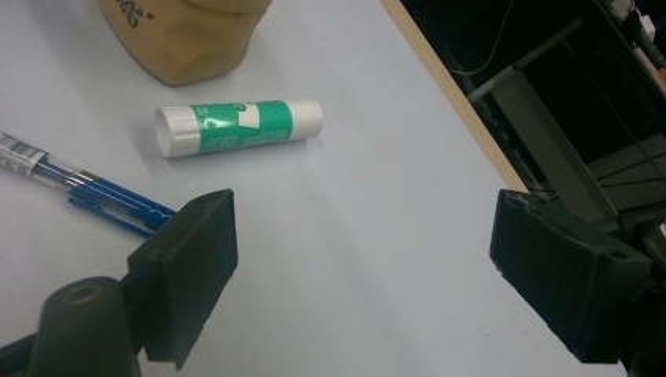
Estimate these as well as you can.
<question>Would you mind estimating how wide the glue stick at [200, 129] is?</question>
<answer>22 mm</answer>
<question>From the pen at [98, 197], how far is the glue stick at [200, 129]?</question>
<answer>53 mm</answer>
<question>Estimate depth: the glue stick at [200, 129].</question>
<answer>167 mm</answer>
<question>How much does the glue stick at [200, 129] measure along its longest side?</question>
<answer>96 mm</answer>
